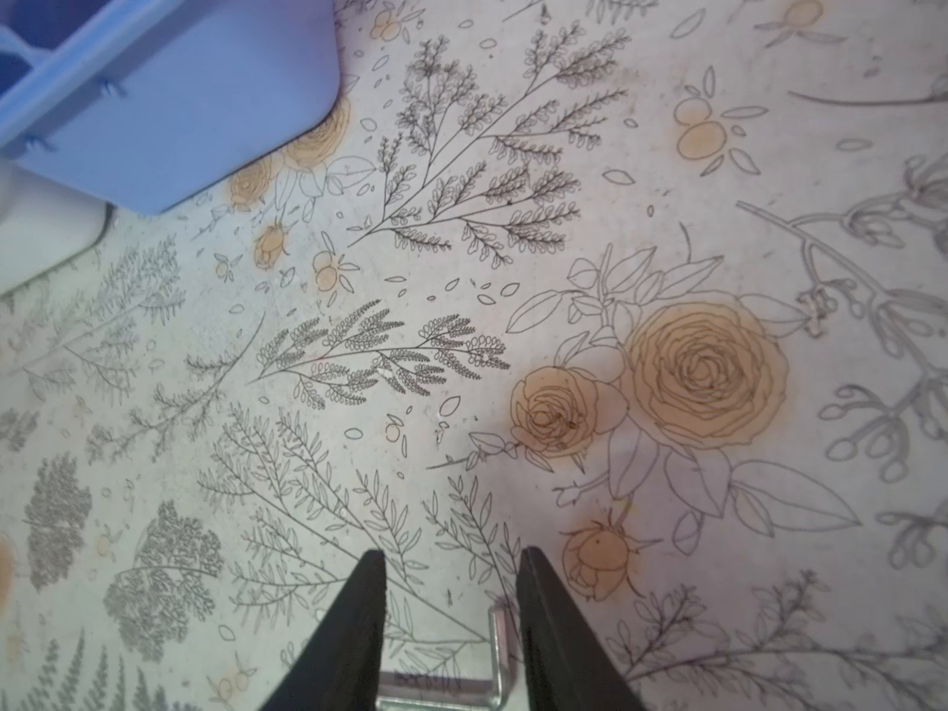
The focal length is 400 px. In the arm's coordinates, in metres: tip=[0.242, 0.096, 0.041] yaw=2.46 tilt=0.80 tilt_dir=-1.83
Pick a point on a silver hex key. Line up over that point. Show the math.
Silver hex key: at (496, 647)
Where the gripper would land: (490, 544)
Error right in the picture ~ 0.001 m
Error up in the picture ~ -0.026 m
Picture right, in the arm's axes = (cos(yaw), sin(yaw)) = (cos(2.46), sin(2.46)) = (-0.777, 0.630)
Picture up, in the arm's axes = (-sin(yaw), cos(yaw)) = (-0.630, -0.777)
Move = error right * picture right + error up * picture up = 0.001 * (-0.777, 0.630) + (-0.026) * (-0.630, -0.777) = (0.016, 0.021) m
Goal = tip + move = (0.242, 0.096) + (0.016, 0.021) = (0.258, 0.117) m
Distance to move = sqrt(0.016**2 + 0.021**2) = 0.026 m
Lined up before moving (within 0.02 m)? 0.026 >= 0.02, so no
